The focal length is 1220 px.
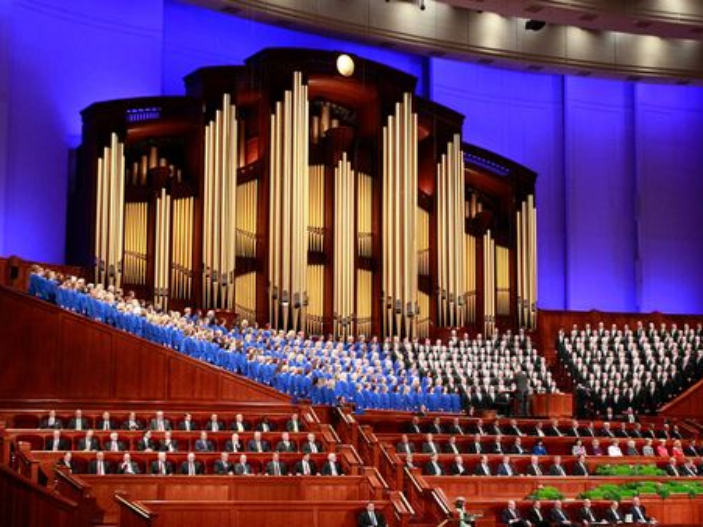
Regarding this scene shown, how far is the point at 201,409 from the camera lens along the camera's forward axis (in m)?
14.3

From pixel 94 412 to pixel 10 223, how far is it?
557cm

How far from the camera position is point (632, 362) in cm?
2005

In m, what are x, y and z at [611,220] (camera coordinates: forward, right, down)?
(24.21, 5.17, -0.85)

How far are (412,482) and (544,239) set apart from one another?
12.1m

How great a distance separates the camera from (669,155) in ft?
80.4

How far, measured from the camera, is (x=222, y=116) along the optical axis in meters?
19.0

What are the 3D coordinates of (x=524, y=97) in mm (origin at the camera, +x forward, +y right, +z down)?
(24096, 3420, -3282)

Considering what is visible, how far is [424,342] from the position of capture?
19356mm

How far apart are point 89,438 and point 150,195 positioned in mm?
6659

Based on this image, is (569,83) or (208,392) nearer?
(208,392)

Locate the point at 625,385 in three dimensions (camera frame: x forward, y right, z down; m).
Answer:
(18.96, 4.26, 1.90)

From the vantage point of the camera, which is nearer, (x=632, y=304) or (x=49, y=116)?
(x=49, y=116)

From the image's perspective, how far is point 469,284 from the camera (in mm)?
21271

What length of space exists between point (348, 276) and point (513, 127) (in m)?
5.97

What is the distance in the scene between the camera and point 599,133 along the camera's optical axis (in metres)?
24.3

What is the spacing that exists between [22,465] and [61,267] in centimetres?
653

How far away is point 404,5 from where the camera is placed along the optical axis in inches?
845

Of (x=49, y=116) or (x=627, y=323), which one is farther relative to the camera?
(x=627, y=323)

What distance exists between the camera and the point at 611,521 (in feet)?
41.2

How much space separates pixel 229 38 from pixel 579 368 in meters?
8.16

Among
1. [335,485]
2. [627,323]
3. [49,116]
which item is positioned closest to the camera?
[335,485]

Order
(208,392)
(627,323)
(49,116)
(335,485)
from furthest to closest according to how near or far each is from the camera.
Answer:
(627,323), (49,116), (208,392), (335,485)
